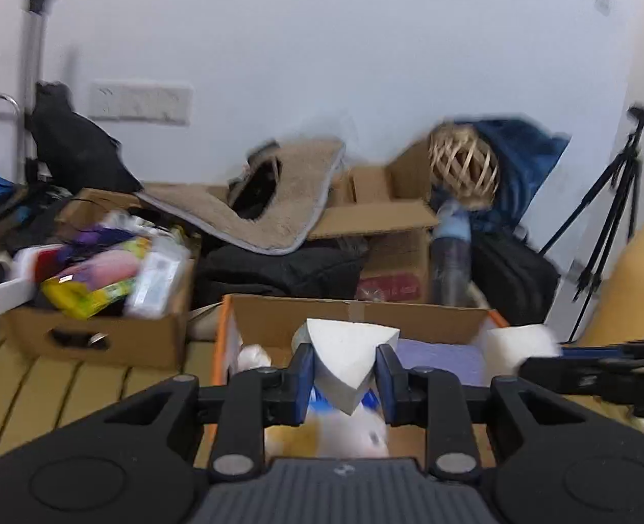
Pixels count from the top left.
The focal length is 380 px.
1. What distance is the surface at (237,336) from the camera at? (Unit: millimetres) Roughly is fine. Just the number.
390
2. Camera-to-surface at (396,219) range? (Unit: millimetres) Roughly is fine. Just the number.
545
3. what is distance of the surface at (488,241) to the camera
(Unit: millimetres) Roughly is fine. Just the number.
657
